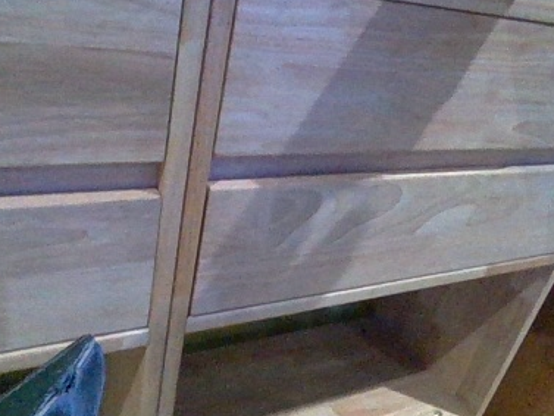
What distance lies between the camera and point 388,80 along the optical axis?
0.51 m

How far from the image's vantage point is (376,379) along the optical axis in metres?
1.06

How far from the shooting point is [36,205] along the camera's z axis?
0.40 metres

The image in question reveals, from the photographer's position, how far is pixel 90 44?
1.208ft

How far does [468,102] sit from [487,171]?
10.7cm

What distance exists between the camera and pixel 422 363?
1107 millimetres

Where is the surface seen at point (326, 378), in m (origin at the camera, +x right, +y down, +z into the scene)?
(0.090, 0.306, 1.035)

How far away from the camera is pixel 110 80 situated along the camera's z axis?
386 mm

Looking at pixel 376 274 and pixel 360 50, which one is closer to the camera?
pixel 360 50

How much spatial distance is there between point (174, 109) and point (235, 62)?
0.06m

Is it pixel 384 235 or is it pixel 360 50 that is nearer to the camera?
pixel 360 50

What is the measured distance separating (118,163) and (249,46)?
126 millimetres

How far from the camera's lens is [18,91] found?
1.183 ft

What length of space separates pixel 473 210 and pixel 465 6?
246 millimetres

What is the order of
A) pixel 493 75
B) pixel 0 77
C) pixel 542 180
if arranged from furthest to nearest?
pixel 542 180, pixel 493 75, pixel 0 77

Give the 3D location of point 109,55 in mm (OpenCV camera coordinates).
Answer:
(-106, -96, 378)

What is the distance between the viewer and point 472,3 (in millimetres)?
508

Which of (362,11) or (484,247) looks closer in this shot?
(362,11)

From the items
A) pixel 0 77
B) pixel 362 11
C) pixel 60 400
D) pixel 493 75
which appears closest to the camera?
pixel 60 400

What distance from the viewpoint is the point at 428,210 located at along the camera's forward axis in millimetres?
625

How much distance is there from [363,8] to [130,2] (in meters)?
0.18

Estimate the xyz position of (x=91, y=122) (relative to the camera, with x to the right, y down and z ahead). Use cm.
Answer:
(-12.3, -5.6, 39.4)

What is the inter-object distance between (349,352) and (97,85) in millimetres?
852
